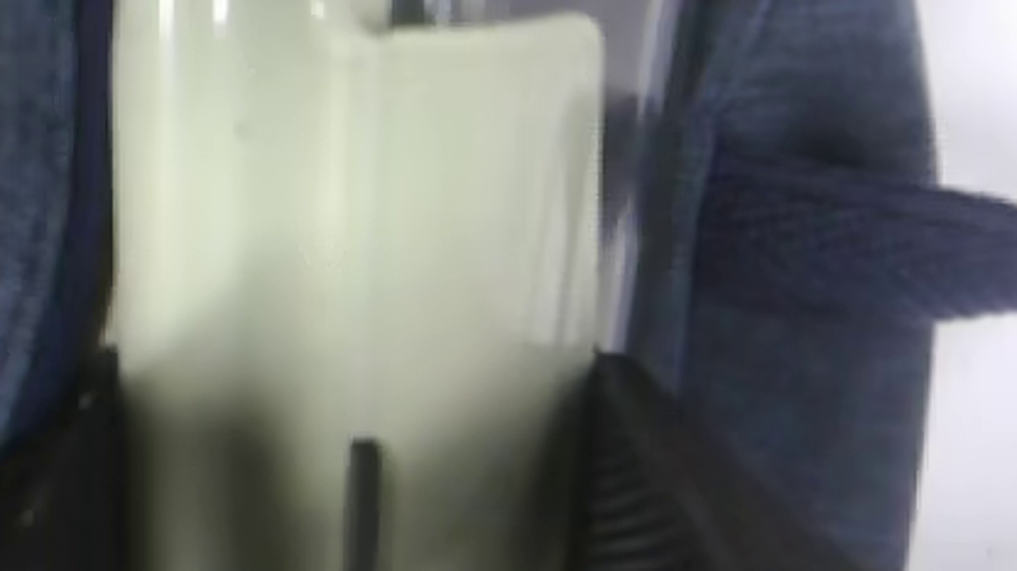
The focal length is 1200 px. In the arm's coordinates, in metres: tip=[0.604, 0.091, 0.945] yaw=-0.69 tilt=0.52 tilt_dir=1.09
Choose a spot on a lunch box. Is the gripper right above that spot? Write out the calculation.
Lunch box: pixel (356, 285)
Where the gripper would land: (347, 443)
Gap right in the image ≈ 0.004 m
Gap up in the image ≈ 0.016 m
Image right, in the arm's axes = (cos(yaw), sin(yaw)) = (cos(-0.69), sin(-0.69)) = (0.771, -0.637)
Image up, in the arm's axes = (-sin(yaw), cos(yaw)) = (0.637, 0.771)
Move = gap right * image right + gap up * image up = 0.004 * (0.771, -0.637) + 0.016 * (0.637, 0.771) = (0.013, 0.010) m
Target = tip + move = (0.604, 0.091) + (0.013, 0.010) = (0.617, 0.101) m
Length of the move = sqrt(0.013^2 + 0.010^2) = 0.016 m
Lined up (within 0.02 m)? 0.016 < 0.02, so yes
